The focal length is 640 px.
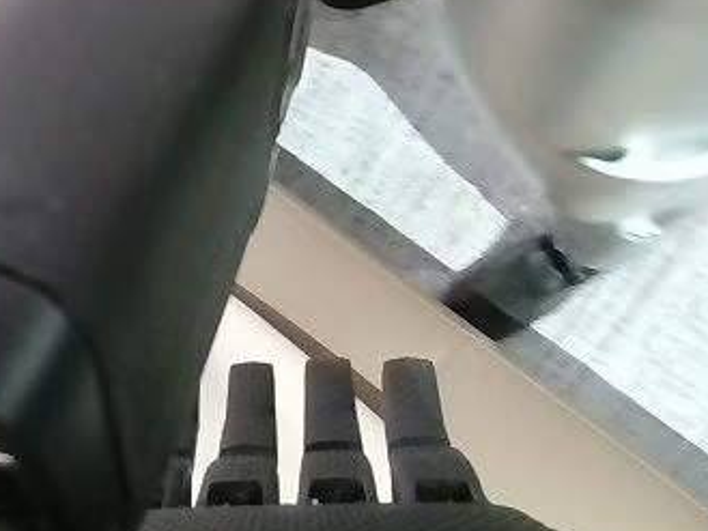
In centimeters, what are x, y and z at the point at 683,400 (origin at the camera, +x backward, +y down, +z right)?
(-57.7, 11.3, 26.1)

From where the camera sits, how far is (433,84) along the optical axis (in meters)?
0.643

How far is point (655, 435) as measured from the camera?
0.579m

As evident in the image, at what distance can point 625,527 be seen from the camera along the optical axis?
0.416m

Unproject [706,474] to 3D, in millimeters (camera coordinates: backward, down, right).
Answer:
(-575, 172, 281)

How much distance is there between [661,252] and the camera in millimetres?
591

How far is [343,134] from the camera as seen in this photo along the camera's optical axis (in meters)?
0.646

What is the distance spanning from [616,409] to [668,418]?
38 mm

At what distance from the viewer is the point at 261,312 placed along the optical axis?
40.5 cm

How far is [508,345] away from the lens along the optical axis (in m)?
0.600

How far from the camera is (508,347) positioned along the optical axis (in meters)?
0.600

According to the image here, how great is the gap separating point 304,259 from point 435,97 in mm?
252

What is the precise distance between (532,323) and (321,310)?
0.237m

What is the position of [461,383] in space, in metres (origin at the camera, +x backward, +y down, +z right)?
(-0.442, 0.079, 0.069)

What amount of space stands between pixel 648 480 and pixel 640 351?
0.501 feet

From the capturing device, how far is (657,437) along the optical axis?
57.9 centimetres
